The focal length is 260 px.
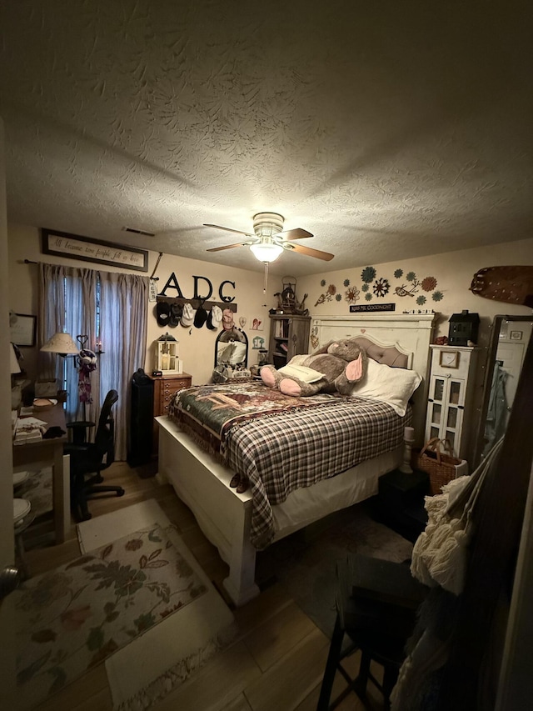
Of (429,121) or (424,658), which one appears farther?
(429,121)

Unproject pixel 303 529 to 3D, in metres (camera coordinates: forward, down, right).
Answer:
(2.20, 1.46, 0.31)

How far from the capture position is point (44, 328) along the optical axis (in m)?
2.69

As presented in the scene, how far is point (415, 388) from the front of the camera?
9.25ft

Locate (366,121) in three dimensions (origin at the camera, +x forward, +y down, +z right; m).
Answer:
(1.10, -0.97, 0.41)

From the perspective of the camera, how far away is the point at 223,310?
397 cm

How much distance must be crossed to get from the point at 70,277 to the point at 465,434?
4339 millimetres

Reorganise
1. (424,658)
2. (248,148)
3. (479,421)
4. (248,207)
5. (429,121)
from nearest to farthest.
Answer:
(424,658)
(429,121)
(248,148)
(248,207)
(479,421)

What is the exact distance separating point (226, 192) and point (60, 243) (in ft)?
6.97

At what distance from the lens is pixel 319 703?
1050 mm

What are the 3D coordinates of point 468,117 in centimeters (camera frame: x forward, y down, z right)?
(104, -94, 80)

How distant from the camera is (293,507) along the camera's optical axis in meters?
1.84

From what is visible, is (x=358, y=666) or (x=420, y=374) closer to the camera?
(x=358, y=666)

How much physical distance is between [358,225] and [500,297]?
59.3 inches

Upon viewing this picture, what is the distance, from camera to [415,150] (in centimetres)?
125

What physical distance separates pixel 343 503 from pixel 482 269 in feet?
8.25

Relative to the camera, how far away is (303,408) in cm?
238

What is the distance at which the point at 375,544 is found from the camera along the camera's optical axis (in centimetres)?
211

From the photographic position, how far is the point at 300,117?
109cm

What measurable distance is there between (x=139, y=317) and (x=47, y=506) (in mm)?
2059

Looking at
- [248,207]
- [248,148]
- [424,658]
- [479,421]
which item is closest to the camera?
[424,658]

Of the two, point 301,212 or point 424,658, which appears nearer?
point 424,658

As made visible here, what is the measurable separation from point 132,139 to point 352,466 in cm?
257
